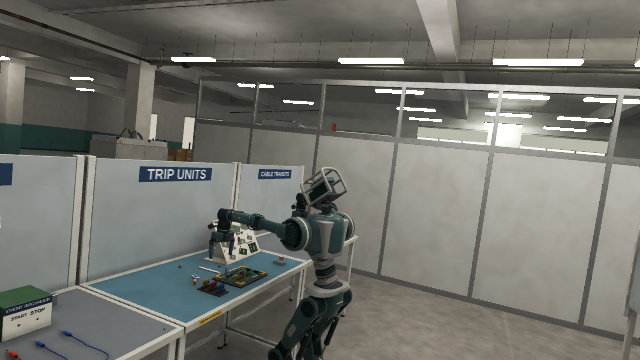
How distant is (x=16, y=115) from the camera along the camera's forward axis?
12881mm

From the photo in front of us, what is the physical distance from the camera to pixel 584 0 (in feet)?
15.529

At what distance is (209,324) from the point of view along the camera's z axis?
325.2 cm

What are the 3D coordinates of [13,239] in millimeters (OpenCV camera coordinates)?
(-1278, 248, 1499)

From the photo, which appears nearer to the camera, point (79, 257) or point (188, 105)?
point (79, 257)

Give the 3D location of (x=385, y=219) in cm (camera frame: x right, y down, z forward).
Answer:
(91.0, 54.9, 499.8)

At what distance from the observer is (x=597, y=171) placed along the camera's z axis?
13.234 ft

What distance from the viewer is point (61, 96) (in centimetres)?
2105.8

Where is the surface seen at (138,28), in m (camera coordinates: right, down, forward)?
(-4.269, -3.563, 8.459)

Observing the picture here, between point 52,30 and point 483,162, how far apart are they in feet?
27.165

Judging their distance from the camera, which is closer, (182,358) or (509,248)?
(182,358)

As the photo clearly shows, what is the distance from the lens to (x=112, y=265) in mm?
1940

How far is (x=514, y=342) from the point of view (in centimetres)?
363.0

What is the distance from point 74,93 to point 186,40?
56.448 feet

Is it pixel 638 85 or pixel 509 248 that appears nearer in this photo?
pixel 509 248

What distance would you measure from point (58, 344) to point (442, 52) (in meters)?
6.449

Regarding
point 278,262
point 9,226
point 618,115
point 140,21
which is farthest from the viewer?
point 140,21

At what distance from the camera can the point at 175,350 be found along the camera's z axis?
1.535 meters

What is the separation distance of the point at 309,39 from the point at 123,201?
6.637m

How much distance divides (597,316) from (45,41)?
45.484 feet

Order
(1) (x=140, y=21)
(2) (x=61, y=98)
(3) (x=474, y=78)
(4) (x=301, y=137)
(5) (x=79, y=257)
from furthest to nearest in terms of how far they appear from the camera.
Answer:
(2) (x=61, y=98) > (3) (x=474, y=78) > (1) (x=140, y=21) > (4) (x=301, y=137) > (5) (x=79, y=257)

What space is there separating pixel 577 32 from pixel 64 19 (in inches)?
402.49

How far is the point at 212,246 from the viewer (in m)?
1.795
